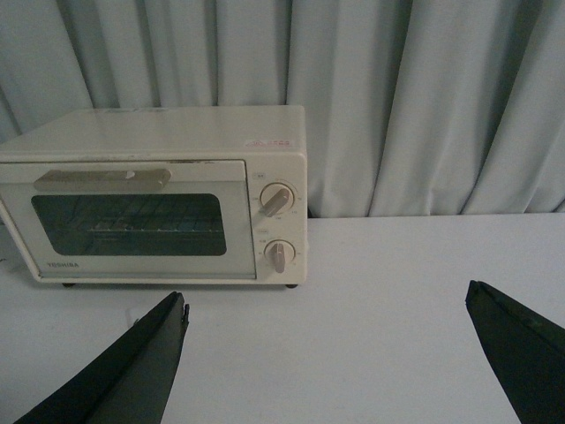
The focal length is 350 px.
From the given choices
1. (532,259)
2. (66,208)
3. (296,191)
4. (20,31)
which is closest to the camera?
(296,191)

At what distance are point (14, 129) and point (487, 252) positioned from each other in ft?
2.500

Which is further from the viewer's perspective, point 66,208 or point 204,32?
point 204,32

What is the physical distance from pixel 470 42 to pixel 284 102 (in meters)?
0.264

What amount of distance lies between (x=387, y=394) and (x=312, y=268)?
0.206 metres

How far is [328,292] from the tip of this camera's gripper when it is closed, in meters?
0.387

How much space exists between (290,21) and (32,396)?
1.752 feet

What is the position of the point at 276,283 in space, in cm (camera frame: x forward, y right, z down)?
(44.5, -0.8, 8.4)

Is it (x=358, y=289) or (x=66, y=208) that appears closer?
(x=66, y=208)

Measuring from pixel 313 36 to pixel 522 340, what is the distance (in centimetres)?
47.3

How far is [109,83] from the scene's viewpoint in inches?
20.80

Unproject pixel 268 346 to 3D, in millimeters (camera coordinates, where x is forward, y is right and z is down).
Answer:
(402, -16, 149)

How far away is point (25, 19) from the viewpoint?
1.531 ft

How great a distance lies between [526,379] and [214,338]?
1.231ft

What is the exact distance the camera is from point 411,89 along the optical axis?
0.496m

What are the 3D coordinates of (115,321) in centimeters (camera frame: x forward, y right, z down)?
(43.5, -20.9, 13.2)

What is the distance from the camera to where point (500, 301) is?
0.087 metres

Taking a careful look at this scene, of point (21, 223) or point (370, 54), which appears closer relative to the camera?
point (21, 223)

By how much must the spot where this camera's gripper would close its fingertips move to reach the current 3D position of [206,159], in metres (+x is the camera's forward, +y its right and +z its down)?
(0.264, -0.087, -0.081)

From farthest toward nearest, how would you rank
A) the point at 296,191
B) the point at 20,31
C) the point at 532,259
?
the point at 532,259 → the point at 20,31 → the point at 296,191

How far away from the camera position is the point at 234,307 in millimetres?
455

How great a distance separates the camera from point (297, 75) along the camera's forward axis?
500 millimetres

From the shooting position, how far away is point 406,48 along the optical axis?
1.555ft

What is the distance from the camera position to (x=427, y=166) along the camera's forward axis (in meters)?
0.571

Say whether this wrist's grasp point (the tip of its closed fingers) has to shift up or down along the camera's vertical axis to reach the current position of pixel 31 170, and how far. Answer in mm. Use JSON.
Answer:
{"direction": "up", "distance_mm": 71}

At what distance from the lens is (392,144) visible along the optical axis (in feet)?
1.803

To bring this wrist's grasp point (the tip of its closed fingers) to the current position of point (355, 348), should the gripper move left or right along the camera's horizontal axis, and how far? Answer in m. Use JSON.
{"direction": "right", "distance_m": 0.074}
